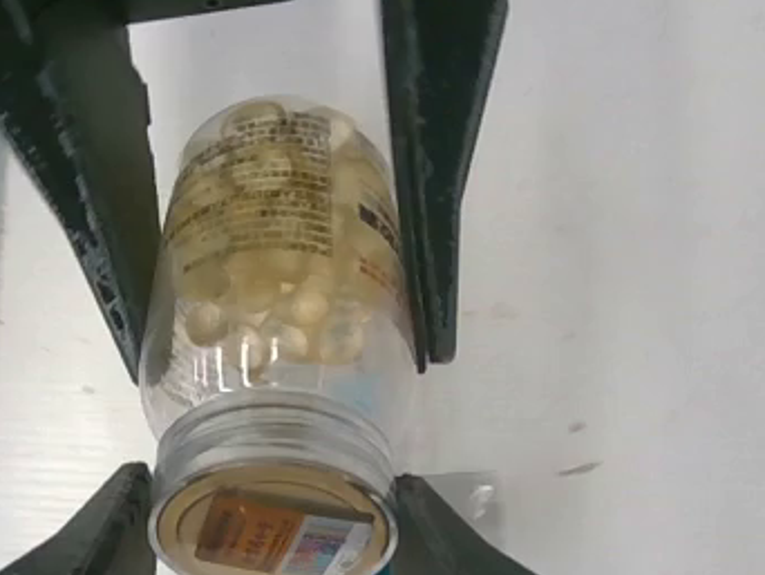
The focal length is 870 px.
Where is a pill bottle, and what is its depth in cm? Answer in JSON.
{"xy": [278, 365], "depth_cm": 14.0}
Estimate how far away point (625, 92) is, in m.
0.350
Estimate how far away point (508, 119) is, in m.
0.351
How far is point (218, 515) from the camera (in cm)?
13.5
